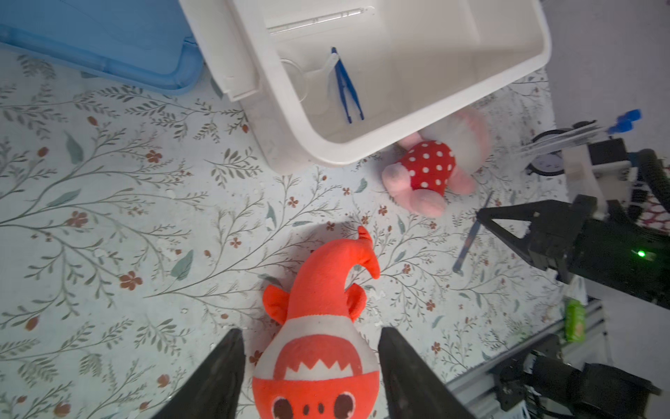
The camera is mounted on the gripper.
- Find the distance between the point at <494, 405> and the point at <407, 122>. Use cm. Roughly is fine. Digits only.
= 52
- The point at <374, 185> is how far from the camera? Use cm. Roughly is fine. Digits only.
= 37
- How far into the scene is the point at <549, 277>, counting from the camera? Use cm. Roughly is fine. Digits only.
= 51
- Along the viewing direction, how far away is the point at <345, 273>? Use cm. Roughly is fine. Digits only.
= 29
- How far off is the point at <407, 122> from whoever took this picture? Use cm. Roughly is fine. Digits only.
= 18
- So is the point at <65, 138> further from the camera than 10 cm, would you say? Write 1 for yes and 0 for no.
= 1
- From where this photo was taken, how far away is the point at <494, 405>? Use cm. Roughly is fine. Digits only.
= 42
